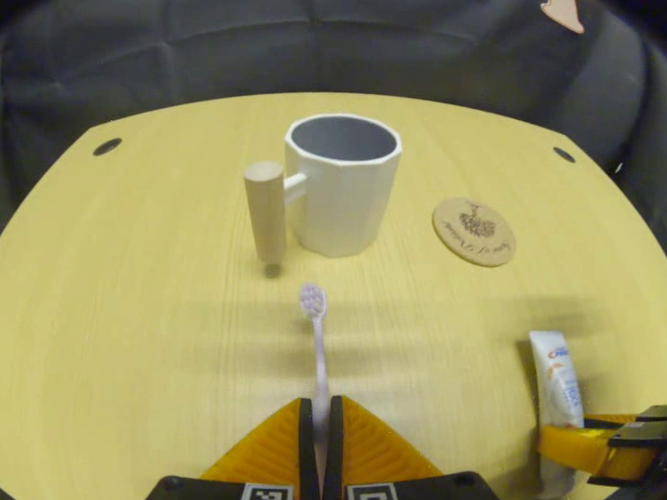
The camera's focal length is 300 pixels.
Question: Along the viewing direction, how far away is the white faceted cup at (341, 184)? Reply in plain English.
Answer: I'd estimate 18.7 cm.

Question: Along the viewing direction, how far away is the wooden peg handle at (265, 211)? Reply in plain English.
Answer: I'd estimate 17.2 cm.

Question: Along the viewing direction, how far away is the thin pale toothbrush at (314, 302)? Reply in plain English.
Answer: I'd estimate 17.9 cm.

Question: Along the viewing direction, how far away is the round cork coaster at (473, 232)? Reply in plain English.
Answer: I'd estimate 27.9 cm.

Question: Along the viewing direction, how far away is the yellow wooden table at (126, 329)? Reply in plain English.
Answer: I'd estimate 19.0 cm.

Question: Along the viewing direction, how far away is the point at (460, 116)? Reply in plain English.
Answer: I'd estimate 49.9 cm.

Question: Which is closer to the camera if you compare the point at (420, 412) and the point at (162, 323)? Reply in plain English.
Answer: Going with the point at (420, 412).

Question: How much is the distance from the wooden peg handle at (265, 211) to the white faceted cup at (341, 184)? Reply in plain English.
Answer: Looks like 5.3 cm.

